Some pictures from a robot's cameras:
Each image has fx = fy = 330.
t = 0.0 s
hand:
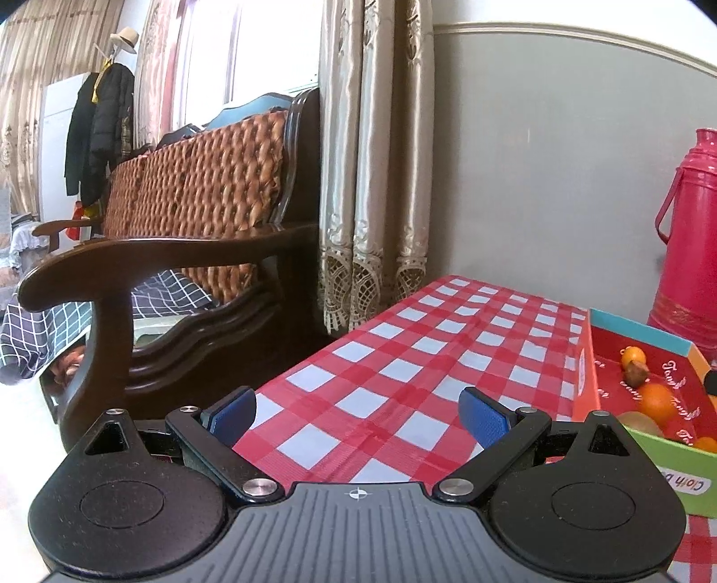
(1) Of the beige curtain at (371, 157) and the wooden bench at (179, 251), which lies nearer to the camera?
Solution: wooden bench
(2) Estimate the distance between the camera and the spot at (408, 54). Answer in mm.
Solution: 501
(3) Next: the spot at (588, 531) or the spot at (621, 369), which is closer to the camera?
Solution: spot at (588, 531)
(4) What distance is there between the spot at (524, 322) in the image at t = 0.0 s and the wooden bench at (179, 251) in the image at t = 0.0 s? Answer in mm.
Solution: 515
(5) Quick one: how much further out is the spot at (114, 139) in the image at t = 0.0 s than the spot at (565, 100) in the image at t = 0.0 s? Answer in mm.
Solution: 884
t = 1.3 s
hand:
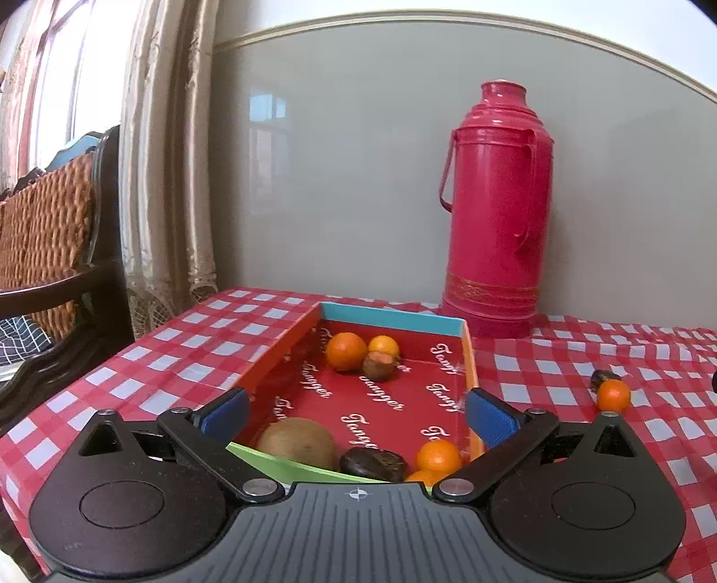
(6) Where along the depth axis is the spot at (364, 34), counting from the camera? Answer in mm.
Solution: 465
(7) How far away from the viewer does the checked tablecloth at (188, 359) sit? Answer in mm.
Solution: 355
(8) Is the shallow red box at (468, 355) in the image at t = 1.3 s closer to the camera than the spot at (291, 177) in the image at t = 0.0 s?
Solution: yes
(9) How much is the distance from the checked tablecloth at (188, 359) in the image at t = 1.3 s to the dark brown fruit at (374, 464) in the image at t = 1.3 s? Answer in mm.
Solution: 268
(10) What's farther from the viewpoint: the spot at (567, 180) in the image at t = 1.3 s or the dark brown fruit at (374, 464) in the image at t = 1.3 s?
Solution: spot at (567, 180) in the image at t = 1.3 s
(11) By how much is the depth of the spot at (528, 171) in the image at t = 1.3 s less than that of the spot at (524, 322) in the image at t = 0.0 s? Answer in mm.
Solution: 86
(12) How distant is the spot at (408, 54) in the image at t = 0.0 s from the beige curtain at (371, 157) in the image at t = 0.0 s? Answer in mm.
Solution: 240
